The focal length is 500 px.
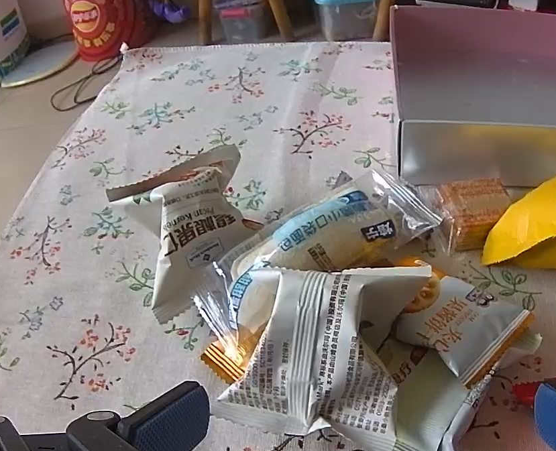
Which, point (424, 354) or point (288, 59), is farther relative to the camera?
point (288, 59)

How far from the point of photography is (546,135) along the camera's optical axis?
25.2 cm

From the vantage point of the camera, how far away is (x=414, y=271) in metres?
0.200

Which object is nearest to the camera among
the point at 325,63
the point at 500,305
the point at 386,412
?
the point at 386,412

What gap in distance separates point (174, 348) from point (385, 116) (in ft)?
0.736

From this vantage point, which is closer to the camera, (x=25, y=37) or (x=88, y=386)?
(x=88, y=386)

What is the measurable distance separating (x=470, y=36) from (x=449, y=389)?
337mm

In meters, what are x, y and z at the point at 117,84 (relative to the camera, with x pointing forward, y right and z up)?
(0.468, -0.162, 0.139)

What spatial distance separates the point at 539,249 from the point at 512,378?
0.061m

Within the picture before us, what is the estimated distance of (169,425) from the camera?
0.389 ft

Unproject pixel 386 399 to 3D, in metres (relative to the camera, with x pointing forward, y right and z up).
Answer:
(0.180, 0.040, -0.066)

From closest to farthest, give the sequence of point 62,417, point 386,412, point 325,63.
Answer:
point 386,412
point 62,417
point 325,63

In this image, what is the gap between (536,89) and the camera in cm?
36.0

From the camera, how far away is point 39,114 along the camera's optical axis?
1.202 meters

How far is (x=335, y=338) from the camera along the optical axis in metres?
0.179

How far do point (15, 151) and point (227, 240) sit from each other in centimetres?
107.7

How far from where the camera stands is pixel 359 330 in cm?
19.3

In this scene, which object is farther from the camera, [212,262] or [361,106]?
[361,106]

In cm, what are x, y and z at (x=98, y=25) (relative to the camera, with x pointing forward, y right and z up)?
(125.9, -51.6, 55.2)

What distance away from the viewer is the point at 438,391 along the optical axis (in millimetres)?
185

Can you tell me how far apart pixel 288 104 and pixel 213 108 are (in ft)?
0.205

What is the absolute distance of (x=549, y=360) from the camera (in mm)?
202

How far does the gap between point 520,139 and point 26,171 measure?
3.461ft
